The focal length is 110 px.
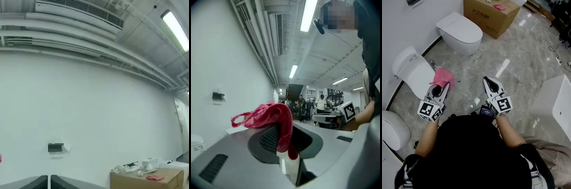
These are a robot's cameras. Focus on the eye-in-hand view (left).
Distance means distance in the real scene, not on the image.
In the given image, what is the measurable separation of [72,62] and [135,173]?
1.897 m

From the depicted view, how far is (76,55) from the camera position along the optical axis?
6.298 feet

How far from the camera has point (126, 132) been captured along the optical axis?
5.992ft

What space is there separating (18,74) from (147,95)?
9.110ft

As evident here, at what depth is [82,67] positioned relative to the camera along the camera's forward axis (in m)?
1.918

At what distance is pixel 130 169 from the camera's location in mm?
1327

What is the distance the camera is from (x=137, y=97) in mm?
2484

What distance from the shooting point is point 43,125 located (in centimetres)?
110.5

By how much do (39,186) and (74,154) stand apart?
128.1 cm

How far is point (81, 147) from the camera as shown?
1.253m

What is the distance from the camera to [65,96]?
57.64 inches

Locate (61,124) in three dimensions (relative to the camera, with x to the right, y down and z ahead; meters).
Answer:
(-0.388, 0.361, 1.244)

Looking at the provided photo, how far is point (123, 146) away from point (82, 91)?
3.545 feet

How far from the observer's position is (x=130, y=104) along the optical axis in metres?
2.217

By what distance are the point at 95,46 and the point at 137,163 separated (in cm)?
201.6

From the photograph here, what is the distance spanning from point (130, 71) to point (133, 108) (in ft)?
2.748

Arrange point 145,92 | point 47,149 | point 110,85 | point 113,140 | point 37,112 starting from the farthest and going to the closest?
point 145,92 > point 110,85 > point 113,140 > point 37,112 > point 47,149

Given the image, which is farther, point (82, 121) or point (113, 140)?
point (113, 140)

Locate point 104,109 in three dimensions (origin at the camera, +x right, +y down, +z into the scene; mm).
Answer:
(164, 231, 1758)

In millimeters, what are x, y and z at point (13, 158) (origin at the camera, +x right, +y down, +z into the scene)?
(-800, 645, 748)

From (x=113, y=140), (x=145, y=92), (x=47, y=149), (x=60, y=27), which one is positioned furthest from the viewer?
(x=145, y=92)

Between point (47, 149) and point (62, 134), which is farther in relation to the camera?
point (62, 134)
